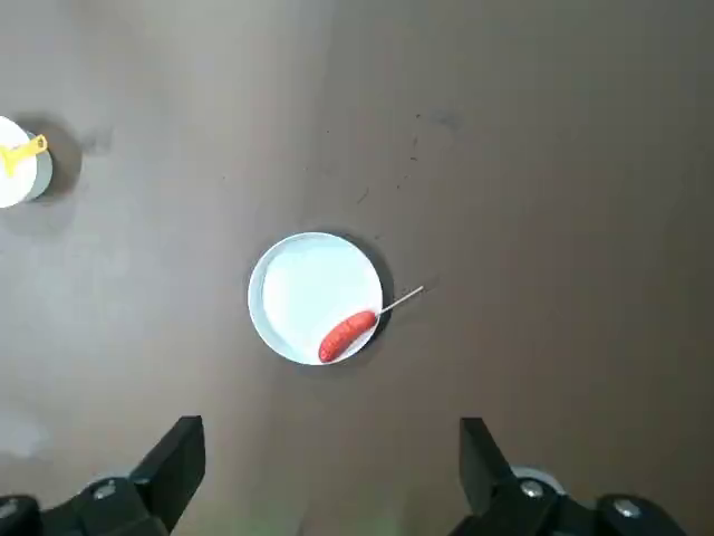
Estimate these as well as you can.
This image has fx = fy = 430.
**Question:** Say whether the arm needs to shift left or right to align with the sausage. Answer in a sentence.
**Answer:** Measured against the claw, the sausage lies right.

**Question:** How far must I push the gripper forward so the fingertips line up with the plate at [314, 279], in centimetres? Answer in a sentence.
**Answer:** Counting only the direction the gripper points, the plate is ahead of the jaw tips by 44.1 centimetres.

**Question:** Sighting down the gripper, is the plate within 2 centimetres of that line?
**Answer:** no

**Question:** How far should I advance the hand so its fingertips are level with the sausage, in centimetres? Answer in a sentence.
**Answer:** Projected onto the approach axis, the distance from the fingertips to the sausage comes to 41.7 centimetres.

